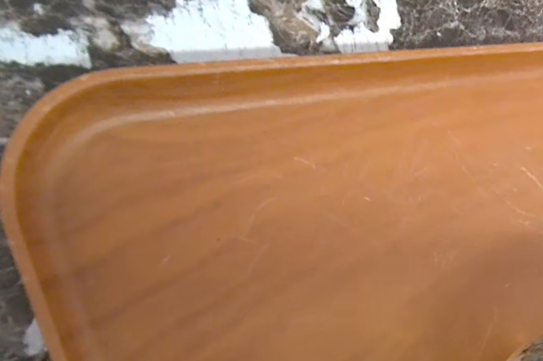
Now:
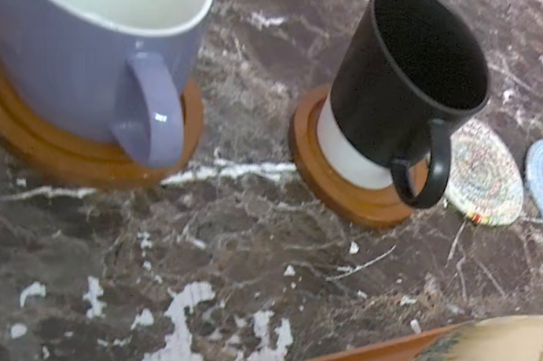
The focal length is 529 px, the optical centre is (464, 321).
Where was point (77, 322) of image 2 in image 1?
out of view
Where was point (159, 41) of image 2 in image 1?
out of view
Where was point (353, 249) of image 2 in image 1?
out of view
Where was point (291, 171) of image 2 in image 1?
out of view
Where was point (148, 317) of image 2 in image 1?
out of view
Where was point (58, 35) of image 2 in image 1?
out of view
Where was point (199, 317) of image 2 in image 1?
out of view
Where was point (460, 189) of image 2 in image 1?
out of view
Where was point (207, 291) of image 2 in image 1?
out of view
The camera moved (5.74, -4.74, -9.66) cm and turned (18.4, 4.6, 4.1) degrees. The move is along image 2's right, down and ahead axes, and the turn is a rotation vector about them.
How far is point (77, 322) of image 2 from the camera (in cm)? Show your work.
Same point in image 1: out of view, so can't triangulate
Estimated depth ≈ 26.0 cm
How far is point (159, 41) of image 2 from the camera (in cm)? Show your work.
Same point in image 1: out of view, so can't triangulate
Estimated depth ≈ 23.5 cm
